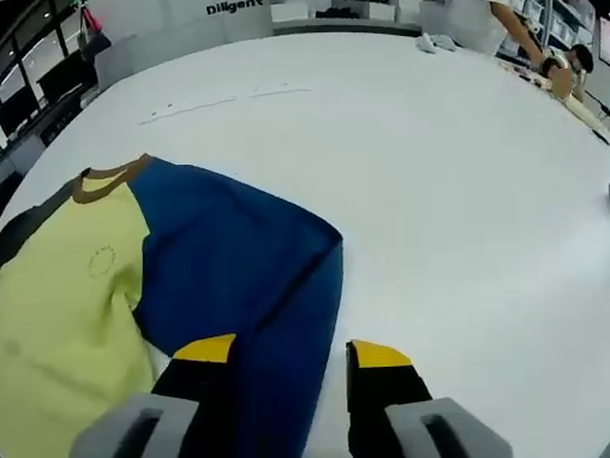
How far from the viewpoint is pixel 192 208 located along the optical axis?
0.193 meters

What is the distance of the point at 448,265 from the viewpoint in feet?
0.518

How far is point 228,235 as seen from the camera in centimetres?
17.5

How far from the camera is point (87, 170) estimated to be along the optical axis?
0.854 feet

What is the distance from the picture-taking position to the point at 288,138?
258mm

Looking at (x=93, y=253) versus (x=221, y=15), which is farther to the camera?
(x=221, y=15)

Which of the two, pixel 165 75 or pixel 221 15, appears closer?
pixel 165 75

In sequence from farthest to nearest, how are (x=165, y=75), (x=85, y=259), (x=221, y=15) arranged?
(x=221, y=15) > (x=165, y=75) > (x=85, y=259)

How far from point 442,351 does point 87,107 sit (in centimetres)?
107.7

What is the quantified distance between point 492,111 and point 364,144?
0.299 metres

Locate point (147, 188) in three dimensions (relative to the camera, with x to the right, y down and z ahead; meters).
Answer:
(-0.158, -0.041, 0.217)

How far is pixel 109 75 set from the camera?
139.1cm

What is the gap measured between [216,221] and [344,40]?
73.7cm

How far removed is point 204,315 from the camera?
14.0 centimetres

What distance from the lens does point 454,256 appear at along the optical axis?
0.162 m

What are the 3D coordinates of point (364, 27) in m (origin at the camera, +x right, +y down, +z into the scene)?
(0.604, -1.911, 1.799)

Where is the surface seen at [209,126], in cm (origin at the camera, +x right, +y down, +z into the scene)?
(-12.2, -13.3, 29.3)

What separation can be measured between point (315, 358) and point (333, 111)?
27.8cm

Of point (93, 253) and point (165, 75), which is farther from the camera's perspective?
point (165, 75)

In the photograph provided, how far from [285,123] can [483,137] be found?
0.853ft

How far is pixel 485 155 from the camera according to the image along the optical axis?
0.233 metres

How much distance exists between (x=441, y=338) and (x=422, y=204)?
108mm

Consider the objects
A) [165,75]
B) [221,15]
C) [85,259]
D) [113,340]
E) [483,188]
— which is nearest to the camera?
[113,340]
